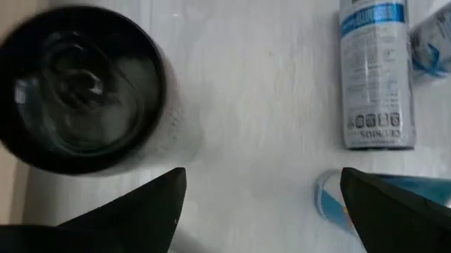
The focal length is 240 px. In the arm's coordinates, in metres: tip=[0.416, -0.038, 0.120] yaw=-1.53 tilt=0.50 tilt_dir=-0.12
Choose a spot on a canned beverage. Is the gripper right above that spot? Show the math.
Canned beverage: at (449, 192)
Spot straight below the gripper: (238, 174)
Offset right in the picture: about 0.090 m
Offset up in the picture: about -0.008 m
Picture right, in the arm's axes = (cos(yaw), sin(yaw)) = (cos(-1.53), sin(-1.53)) = (0.041, -0.999)
Picture up, in the arm's axes = (-sin(yaw), cos(yaw)) = (0.999, 0.041)
Move = offset right * picture right + offset up * picture up = 0.090 * (0.041, -0.999) + (-0.008) * (0.999, 0.041) = (-0.004, -0.090) m
Target = tip + move = (0.416, -0.038) + (-0.004, -0.090) = (0.412, -0.128) m
Length of the move = sqrt((-0.004)^2 + (-0.090)^2) = 0.090 m
Lined up (within 0.02 m)? 0.090 >= 0.02, so no
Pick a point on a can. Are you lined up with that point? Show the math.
Can: at (375, 52)
Spot straight below the gripper: (238, 174)
Offset right in the picture: about 0.110 m
Offset up in the picture: about 0.101 m
Picture right, in the arm's axes = (cos(yaw), sin(yaw)) = (cos(-1.53), sin(-1.53)) = (0.041, -0.999)
Picture up, in the arm's axes = (-sin(yaw), cos(yaw)) = (0.999, 0.041)
Move = offset right * picture right + offset up * picture up = 0.110 * (0.041, -0.999) + 0.101 * (0.999, 0.041) = (0.105, -0.106) m
Target = tip + move = (0.416, -0.038) + (0.105, -0.106) = (0.521, -0.144) m
Length of the move = sqrt(0.105^2 + (-0.106)^2) = 0.149 m
Lined up (within 0.02 m)? 0.149 >= 0.02, so no
